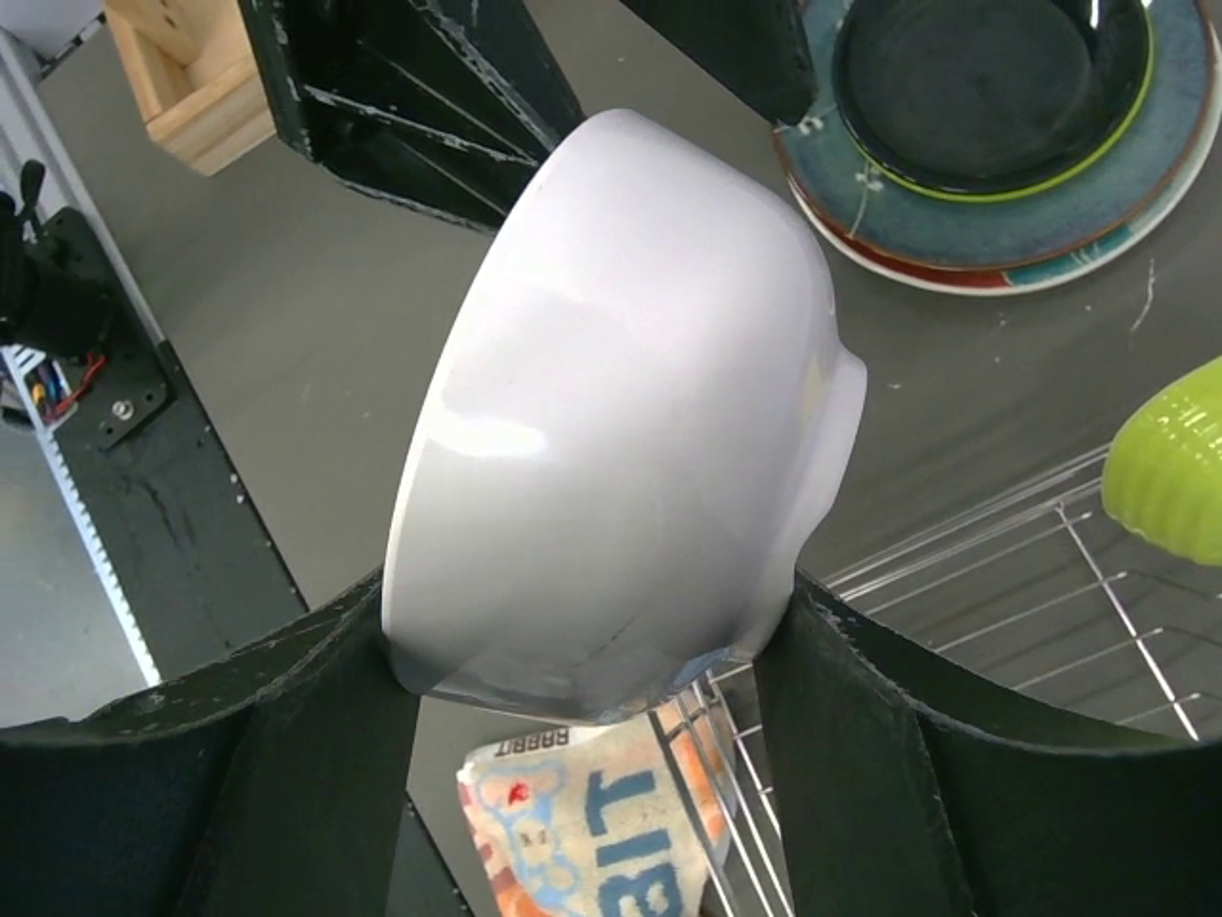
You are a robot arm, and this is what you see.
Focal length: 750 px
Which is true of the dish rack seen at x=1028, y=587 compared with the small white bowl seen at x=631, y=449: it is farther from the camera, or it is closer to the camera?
farther
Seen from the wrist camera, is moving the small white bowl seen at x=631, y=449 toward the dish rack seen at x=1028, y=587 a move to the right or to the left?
right
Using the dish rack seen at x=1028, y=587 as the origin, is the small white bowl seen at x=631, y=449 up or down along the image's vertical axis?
up
